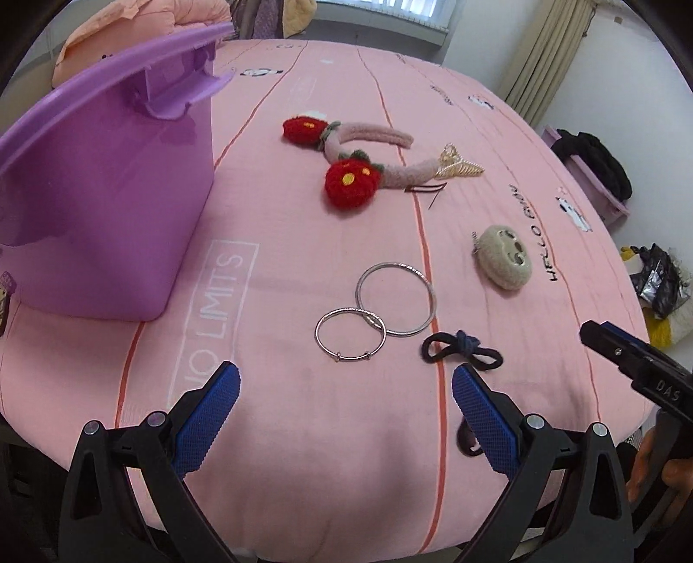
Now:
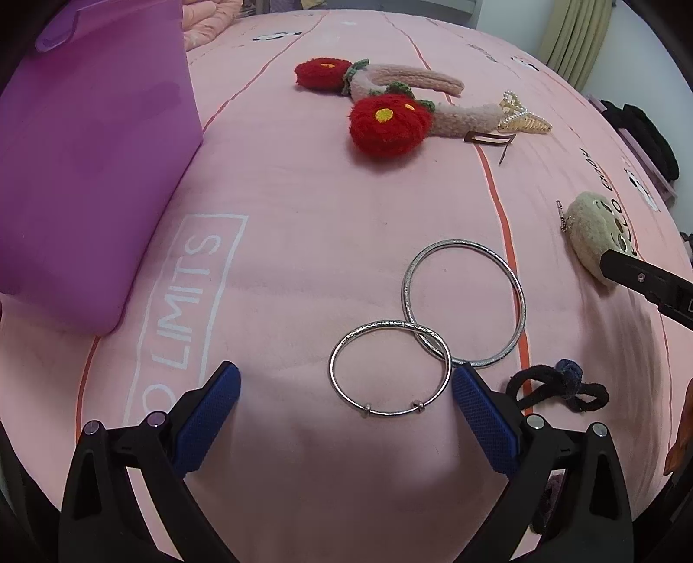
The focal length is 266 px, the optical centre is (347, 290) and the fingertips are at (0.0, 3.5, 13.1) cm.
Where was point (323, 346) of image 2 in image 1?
[311, 322]
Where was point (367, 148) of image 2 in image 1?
[336, 201]
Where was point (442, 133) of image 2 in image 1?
[389, 186]
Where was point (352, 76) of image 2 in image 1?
[326, 137]
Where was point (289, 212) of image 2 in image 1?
[286, 243]
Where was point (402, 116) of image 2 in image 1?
[360, 180]
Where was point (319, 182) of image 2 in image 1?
[304, 223]
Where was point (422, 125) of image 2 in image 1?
[374, 185]
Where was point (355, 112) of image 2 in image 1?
[329, 175]
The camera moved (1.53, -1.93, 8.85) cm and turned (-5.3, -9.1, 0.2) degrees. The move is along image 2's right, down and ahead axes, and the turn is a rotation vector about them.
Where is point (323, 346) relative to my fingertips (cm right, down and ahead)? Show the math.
Same point in image 1: (311, 322)
Lens distortion: small
Without the rotation = (311, 322) rotated by (5.3, 9.1, -0.2) degrees = (354, 297)
Disparity in y = 297 − 346 = -49 px
Pixels from centre = 297 − 290 = 7 px
Depth = (focal length × move down − pixels from centre × move ahead) / disparity = (266 × (-1.93) − 7 × 8.85) / (-49) = (-513.38 − 61.95) / (-49) = -575.33 / (-49) = 11.7 cm
Right of the camera = (x − centre x) × depth / focal length = (323 − 347) × 11.7 / 266 = -1.1 cm
Down from the camera = (y − centre y) × depth / focal length = (346 − 290) × 11.7 / 266 = 2.5 cm
From the fingertips = (right, down, depth) − fingertips = (-1.1, 2.5, 11.7) − (0.0, 3.5, 13.1) = (-1.1, -1.0, -1.4) cm
Would closing now pinch that exact spot? maybe
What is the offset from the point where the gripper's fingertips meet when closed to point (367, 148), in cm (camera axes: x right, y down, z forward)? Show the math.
Same point in image 1: (336, 201)
Lens distortion: too large to triangulate
Depth ≈ 15.3 cm
Right of the camera ≈ 1.3 cm
Down from the camera ≈ -9.1 cm
From the fingertips = (right, down, depth) − fingertips = (1.3, -9.1, 15.3) − (0.0, 3.5, 13.1) = (1.3, -12.6, 2.2) cm
Would closing now pinch that exact spot? no
